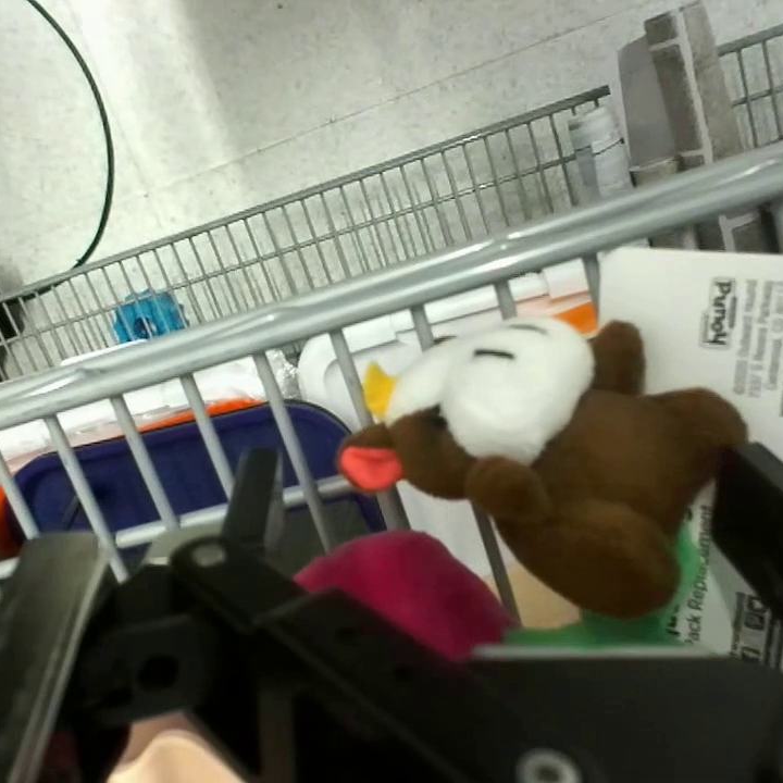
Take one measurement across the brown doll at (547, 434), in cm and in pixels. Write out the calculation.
Actual span ≈ 6.4 cm
Opposite edges: (414, 363), (687, 509)
Span in the image = √((687 - 414)² + (509 - 363)²) = 310 px
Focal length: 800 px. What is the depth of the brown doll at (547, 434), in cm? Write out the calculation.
Distance = focal length · actual span / span in the image = 800 · 6.4 / 310 = 16.5 cm
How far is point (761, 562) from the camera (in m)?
0.142
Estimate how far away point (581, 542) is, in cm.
14.6
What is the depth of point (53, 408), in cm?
22.3
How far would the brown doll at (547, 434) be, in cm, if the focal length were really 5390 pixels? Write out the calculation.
Distance = focal length · actual span / span in the image = 5390 · 6.4 / 310 = 111.3 cm
